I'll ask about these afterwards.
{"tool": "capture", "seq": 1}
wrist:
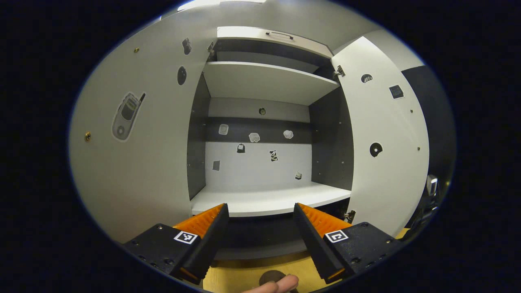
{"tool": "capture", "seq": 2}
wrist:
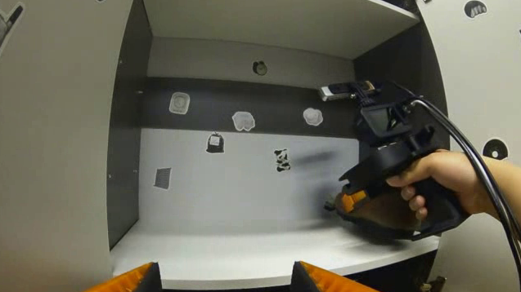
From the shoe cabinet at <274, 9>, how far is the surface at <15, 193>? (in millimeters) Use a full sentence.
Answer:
In the real scene, the shoe cabinet at <274, 9> and the surface at <15, 193> are separated by 465 millimetres, point to point.
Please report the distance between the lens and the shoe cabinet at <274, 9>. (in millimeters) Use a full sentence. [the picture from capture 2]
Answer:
The shoe cabinet at <274, 9> lies at roughly 406 millimetres from the camera.
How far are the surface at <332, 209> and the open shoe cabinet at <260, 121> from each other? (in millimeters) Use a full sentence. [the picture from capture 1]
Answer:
Between the surface at <332, 209> and the open shoe cabinet at <260, 121>, the distance is 493 millimetres.
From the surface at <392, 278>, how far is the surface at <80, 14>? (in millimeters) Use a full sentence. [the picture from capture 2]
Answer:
In the real scene, the surface at <392, 278> and the surface at <80, 14> are separated by 586 millimetres, point to point.
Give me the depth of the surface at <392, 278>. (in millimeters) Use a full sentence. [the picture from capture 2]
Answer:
Relative to the camera, the surface at <392, 278> sits at a depth of 382 millimetres.
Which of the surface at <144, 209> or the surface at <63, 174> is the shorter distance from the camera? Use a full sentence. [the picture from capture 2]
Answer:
Between the surface at <144, 209> and the surface at <63, 174>, the lens is nearest to the surface at <63, 174>.
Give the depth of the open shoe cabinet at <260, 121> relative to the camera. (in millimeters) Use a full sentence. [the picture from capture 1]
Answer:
The open shoe cabinet at <260, 121> sits 546 millimetres from the camera.
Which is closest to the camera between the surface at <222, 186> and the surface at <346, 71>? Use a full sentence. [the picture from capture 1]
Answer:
In the comparison between the surface at <222, 186> and the surface at <346, 71>, the closer to the camera is the surface at <346, 71>.
